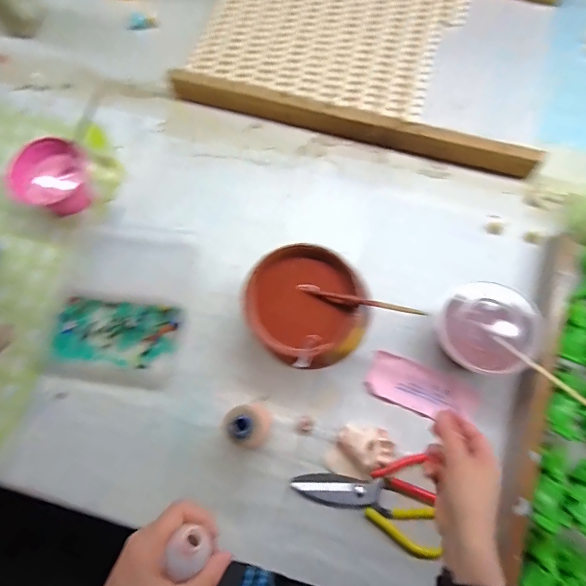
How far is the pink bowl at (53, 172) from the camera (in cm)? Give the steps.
Edges: (3, 178), (89, 177)
Real size ≈ 12.8 cm
Size in the image = √((89 − 3)² + (178 − 177)²) = 86 px
Focal length ≈ 390 px
Distance = focal length × real size ÷ size in the image = 390 × 12.8 ÷ 86 = 58.0 cm
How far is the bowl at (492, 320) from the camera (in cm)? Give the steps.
Edges: (434, 326), (541, 326)
Real size ≈ 13.6 cm
Size in the image = 541 − 434 = 107 px
Distance = focal length × real size ÷ size in the image = 390 × 13.6 ÷ 107 = 49.6 cm
